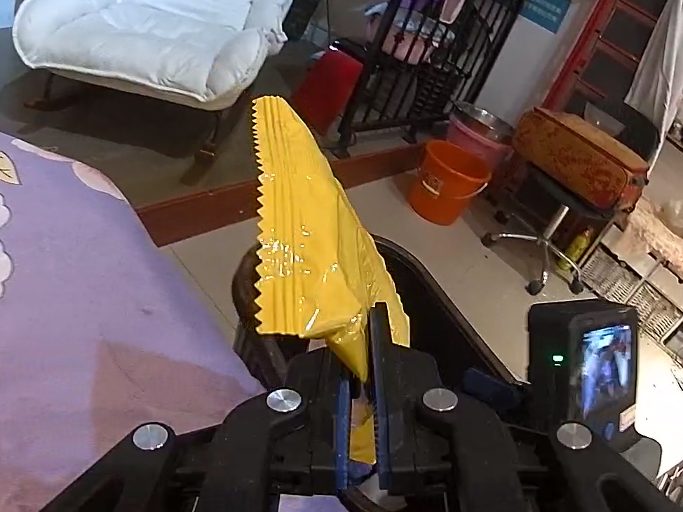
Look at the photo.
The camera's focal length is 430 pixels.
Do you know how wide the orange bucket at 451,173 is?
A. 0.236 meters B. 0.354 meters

A

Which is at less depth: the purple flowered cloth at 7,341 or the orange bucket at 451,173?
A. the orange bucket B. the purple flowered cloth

B

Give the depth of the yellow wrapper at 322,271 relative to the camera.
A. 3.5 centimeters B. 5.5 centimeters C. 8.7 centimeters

C

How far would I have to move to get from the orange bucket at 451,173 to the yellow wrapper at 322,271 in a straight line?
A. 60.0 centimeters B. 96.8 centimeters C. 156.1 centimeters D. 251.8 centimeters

C

